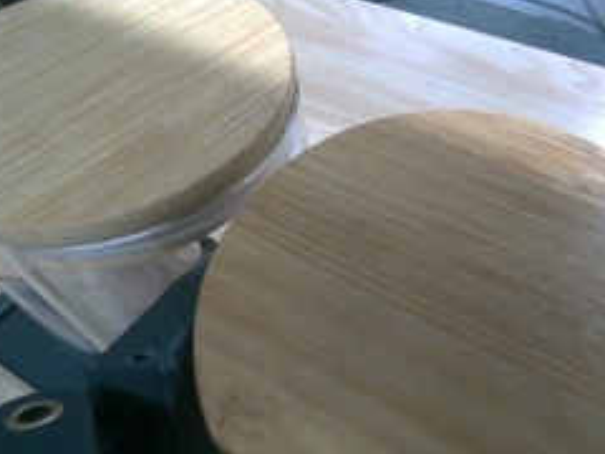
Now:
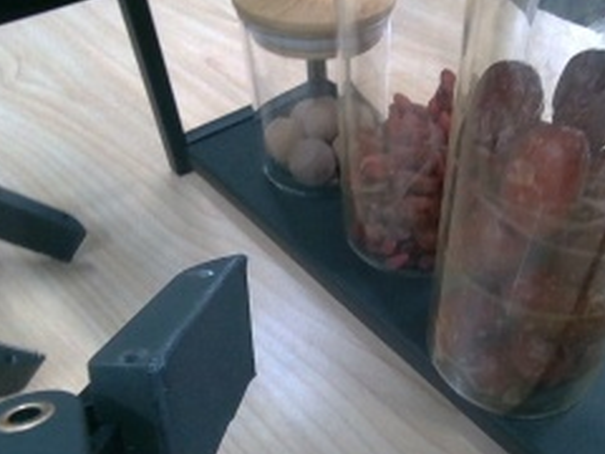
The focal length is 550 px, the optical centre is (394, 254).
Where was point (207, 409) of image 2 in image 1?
on the gripper
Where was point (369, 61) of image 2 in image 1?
hidden
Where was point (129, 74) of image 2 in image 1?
out of view
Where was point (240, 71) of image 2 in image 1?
hidden
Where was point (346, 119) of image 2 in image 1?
hidden
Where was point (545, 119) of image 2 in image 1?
out of view
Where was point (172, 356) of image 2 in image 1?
on the gripper
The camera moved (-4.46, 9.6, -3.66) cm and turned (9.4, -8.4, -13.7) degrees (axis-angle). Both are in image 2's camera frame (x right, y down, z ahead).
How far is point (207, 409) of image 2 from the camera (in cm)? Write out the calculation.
In image 1: it moves with the camera, so can't triangulate
Depth ≈ 7.9 cm
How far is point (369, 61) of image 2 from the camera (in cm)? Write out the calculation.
In image 1: hidden, so can't triangulate
Depth ≈ 17.5 cm
